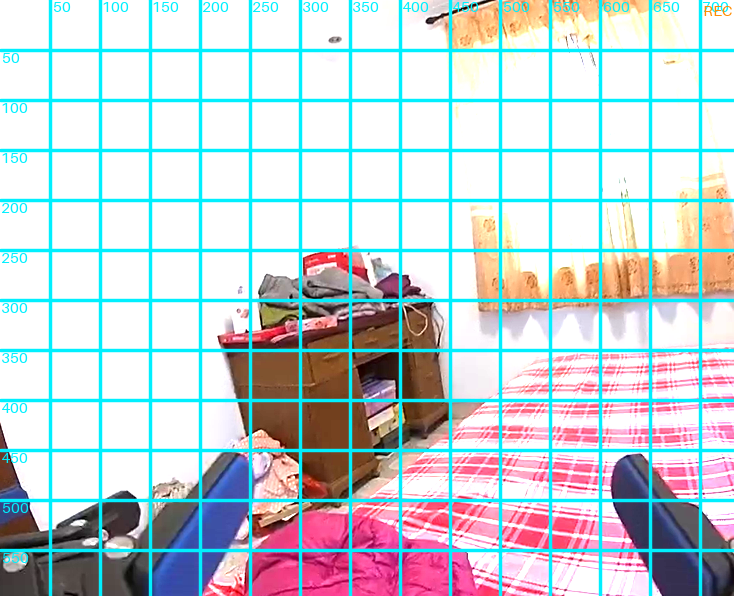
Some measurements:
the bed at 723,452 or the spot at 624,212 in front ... the bed at 723,452
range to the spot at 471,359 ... 259 cm
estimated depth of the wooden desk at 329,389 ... 187 cm
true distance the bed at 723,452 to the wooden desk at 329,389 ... 157 cm
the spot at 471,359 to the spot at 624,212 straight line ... 127 cm
